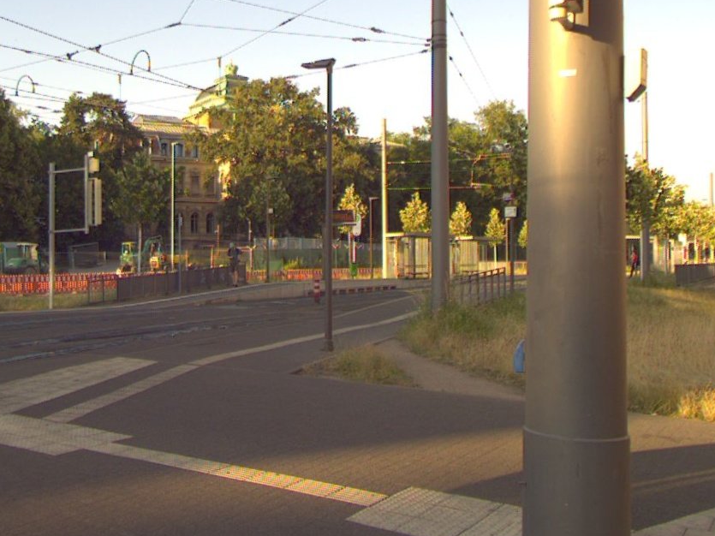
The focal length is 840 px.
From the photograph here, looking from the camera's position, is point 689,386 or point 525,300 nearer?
point 525,300

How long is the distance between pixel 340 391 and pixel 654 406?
3.01 meters

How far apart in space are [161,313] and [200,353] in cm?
846

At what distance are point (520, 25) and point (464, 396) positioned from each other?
517 cm

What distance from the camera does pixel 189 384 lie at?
8997mm

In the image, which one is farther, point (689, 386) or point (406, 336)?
point (406, 336)

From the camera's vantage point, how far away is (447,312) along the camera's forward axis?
17.1 metres

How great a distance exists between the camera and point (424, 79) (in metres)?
18.0

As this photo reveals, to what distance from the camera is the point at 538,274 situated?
4543 mm

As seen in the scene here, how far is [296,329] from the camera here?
52.8ft

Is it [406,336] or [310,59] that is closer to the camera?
[310,59]

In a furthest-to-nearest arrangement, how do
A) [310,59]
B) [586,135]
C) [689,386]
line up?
[310,59] → [689,386] → [586,135]

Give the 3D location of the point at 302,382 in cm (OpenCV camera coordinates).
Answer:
(-63, 122, 943)

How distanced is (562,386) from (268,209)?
3699 cm

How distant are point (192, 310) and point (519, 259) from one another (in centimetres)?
1785

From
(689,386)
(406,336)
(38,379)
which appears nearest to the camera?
(38,379)

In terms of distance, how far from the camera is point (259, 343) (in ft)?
43.2

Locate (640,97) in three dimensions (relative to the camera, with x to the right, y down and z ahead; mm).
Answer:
(14312, -8581, 47578)

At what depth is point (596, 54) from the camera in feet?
14.8

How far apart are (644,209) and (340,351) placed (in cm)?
3498

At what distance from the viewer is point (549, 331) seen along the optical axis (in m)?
4.50

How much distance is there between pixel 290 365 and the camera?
35.4 ft

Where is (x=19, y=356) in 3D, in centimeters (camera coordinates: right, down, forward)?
(-464, 120, 1106)
